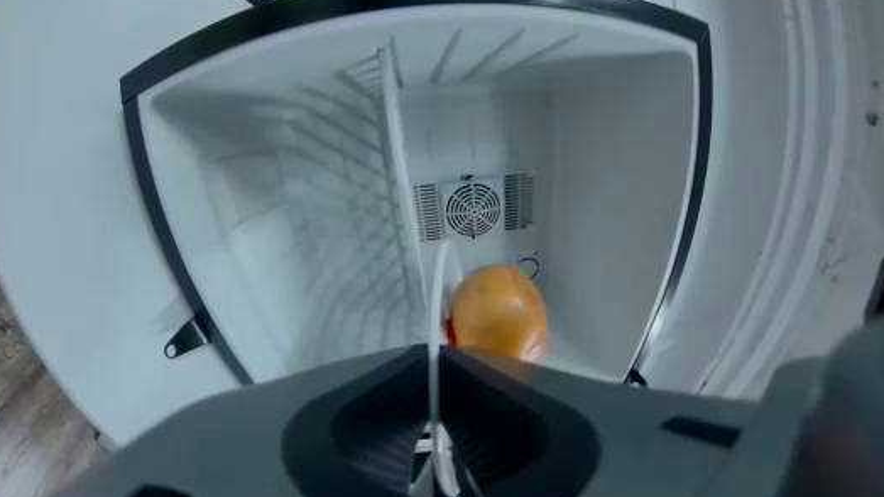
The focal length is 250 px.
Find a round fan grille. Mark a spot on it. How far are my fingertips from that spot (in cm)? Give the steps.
Where the fingertips would meet: pixel (453, 338), depth ≈ 11.0 cm
Round fan grille: pixel (474, 208), depth ≈ 36.3 cm
Forward = object depth − fingertip depth = 36.3 − 11.0 = 25.3 cm
Right of the fingertips ≈ 4.7 cm
Down from the fingertips ≈ -7.1 cm
Total distance = √(forward² + right² + down²) = √(25.3² + 4.7² + (-7.1)²) = 26.7 cm
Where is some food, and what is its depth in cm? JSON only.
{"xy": [499, 313], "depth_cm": 14.3}
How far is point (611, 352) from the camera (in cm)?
26.4
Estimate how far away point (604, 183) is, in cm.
26.1
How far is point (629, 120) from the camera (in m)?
0.205
